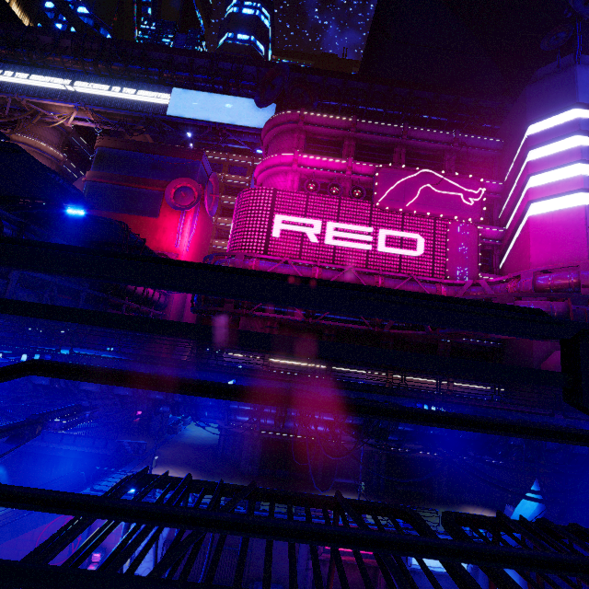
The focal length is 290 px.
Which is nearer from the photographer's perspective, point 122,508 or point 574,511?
point 122,508

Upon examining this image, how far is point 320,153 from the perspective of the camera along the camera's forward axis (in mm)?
29078

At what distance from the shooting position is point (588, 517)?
1631cm

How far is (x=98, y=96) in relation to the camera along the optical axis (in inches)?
1391

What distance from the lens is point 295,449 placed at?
23859 millimetres

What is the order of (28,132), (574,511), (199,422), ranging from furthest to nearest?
(28,132), (199,422), (574,511)

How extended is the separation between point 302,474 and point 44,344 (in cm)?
1965

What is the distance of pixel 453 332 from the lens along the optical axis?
17.8 meters

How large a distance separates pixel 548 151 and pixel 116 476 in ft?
137

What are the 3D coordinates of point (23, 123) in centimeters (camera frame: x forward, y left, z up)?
(3606, 3319, 2090)

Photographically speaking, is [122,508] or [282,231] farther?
[282,231]

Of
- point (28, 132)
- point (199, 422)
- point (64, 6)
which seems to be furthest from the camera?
point (64, 6)

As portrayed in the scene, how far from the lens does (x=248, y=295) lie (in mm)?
926

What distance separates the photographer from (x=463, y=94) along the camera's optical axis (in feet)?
116

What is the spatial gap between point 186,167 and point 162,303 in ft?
57.2

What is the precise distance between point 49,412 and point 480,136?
3690 centimetres

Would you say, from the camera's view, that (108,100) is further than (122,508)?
Yes

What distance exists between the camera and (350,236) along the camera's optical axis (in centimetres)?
2538

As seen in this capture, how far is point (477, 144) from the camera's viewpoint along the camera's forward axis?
94.3 ft

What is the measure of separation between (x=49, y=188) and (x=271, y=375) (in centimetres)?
1266

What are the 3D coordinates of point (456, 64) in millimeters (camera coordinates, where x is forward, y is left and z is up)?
(52625, -29026, 41031)

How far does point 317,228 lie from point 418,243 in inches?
346

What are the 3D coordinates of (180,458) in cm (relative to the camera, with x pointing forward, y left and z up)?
(2433, 939, -1357)
